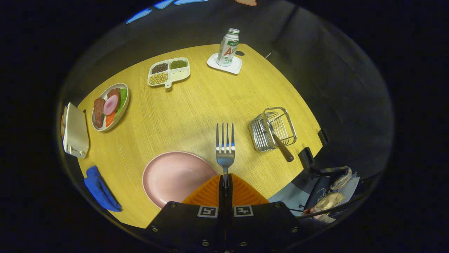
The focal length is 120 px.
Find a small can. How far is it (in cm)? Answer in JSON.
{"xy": [222, 58], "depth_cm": 35.5}
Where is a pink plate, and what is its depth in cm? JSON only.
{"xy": [178, 171], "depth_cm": 24.6}
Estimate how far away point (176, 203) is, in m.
0.07
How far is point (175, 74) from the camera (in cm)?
33.6
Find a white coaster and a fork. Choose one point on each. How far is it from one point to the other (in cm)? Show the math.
White coaster: pixel (233, 69), depth ≈ 40.6 cm
Fork: pixel (225, 155), depth ≈ 15.0 cm
Difference in the image plane ≈ 32.9 cm
Depth difference = 40.6 − 15.0 = 25.6 cm
Straight-line distance = √(difference in the image plane² + depth difference²) = √(32.9² + 25.6²) = 41.7 cm
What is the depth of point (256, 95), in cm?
38.4
